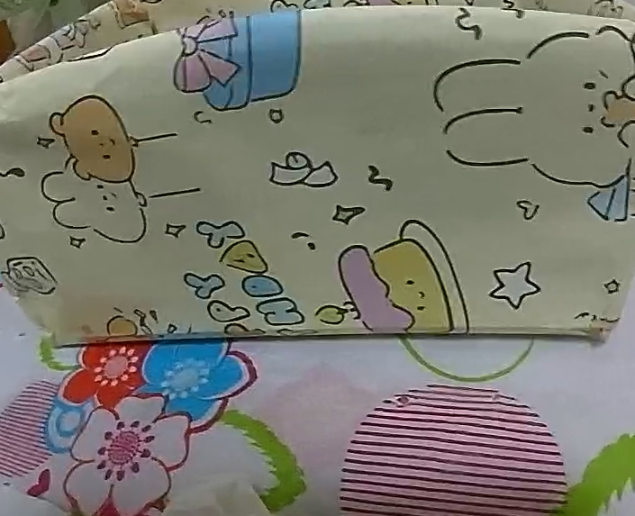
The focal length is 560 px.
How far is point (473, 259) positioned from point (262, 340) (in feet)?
0.23

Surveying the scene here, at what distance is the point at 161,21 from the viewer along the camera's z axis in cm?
24.9

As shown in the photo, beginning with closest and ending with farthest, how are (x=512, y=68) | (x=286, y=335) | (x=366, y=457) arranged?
1. (x=512, y=68)
2. (x=366, y=457)
3. (x=286, y=335)

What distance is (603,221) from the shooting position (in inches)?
4.97

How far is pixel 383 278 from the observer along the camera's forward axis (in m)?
0.15

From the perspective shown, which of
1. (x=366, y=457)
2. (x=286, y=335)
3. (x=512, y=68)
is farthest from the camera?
(x=286, y=335)

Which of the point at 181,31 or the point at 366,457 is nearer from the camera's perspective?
the point at 181,31

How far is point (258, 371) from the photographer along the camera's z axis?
163mm

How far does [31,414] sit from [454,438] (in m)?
0.14

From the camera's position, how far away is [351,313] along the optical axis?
0.16m

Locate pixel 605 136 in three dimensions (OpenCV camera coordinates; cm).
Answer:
(6.3, -3.1, 11.2)

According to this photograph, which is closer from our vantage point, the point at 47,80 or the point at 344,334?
the point at 47,80

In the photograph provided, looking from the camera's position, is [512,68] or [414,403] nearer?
[512,68]

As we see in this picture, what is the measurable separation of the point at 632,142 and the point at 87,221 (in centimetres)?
13.8

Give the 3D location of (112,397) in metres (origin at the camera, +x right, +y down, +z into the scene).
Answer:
(-0.066, 0.042, 0.164)

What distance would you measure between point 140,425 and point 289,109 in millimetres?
99

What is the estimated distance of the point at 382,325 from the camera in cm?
15.7

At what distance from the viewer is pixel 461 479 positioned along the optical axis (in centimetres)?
12.5

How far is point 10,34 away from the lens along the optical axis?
1.946 feet

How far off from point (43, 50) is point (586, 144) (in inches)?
7.22

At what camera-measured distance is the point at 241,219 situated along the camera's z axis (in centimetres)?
13.9

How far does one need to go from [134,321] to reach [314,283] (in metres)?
0.06

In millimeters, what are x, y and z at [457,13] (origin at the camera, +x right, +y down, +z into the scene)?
(27, -51, 104)
